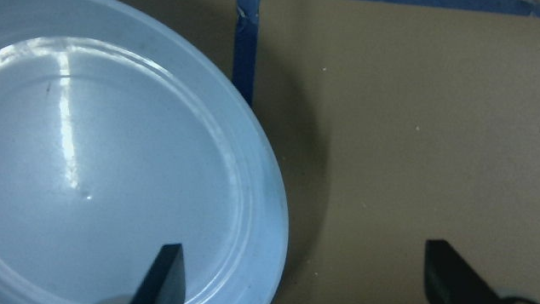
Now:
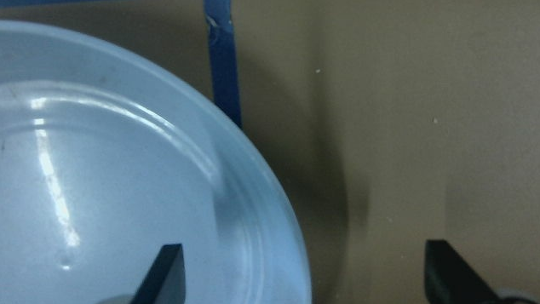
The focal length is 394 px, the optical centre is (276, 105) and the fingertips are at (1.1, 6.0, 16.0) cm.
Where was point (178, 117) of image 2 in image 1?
[200, 88]
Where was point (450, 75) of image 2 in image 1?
[437, 91]
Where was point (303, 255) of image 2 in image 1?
[285, 222]
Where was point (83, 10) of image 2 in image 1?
out of view
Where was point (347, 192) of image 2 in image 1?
[332, 175]
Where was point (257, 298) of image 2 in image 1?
[240, 251]
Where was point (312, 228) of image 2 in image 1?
[296, 200]
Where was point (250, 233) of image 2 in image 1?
[244, 196]
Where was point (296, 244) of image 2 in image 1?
[281, 212]
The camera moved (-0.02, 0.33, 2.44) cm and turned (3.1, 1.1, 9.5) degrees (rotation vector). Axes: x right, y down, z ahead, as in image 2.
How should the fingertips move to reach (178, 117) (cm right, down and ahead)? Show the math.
In image 1: (200, 88)
Lens distortion: small
Corrected for the turn = (200, 88) rotated by (-3.1, -1.1, -9.5) degrees = (192, 123)
Disparity in x = 192 - 178 = 14 px
Pixels from centre = 192 - 276 = -84 px
Depth = (focal length * move right - pixels from centre * move ahead) / disparity = (394 * (-0.02) - (-84) * 2.44) / 14 = (-7.88 - (-204.96)) / 14 = 197.08 / 14 = 14.1 cm
Right of the camera = (x - centre x) * depth / focal length = (178 - 276) * 14.1 / 394 = -3.5 cm
Down from the camera = (y - centre y) * depth / focal length = (117 - 105) * 14.1 / 394 = 0.4 cm
Offset = (right, down, depth) - fingertips = (-3.5, 0.4, 14.1) - (1.1, 6.0, 16.0) = (-4.6, -5.6, -1.9) cm
Between the fingers? no
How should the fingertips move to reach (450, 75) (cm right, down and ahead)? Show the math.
In image 1: (437, 91)
Lens distortion: small
Corrected for the turn = (437, 91) rotated by (-3.1, -1.1, -9.5) degrees = (425, 87)
Disparity in x = 425 - 450 = -25 px
Pixels from centre = 425 - 276 = 149 px
Depth = (focal length * move right - pixels from centre * move ahead) / disparity = (394 * (-0.02) - 149 * 2.44) / (-25) = (-7.88 - 363.56) / (-25) = -371.44 / (-25) = 14.9 cm
Right of the camera = (x - centre x) * depth / focal length = (450 - 276) * 14.9 / 394 = 6.6 cm
Down from the camera = (y - centre y) * depth / focal length = (75 - 105) * 14.9 / 394 = -1.1 cm
Offset = (right, down, depth) - fingertips = (6.6, -1.1, 14.9) - (1.1, 6.0, 16.0) = (5.5, -7.1, -1.1) cm
Between the fingers? no
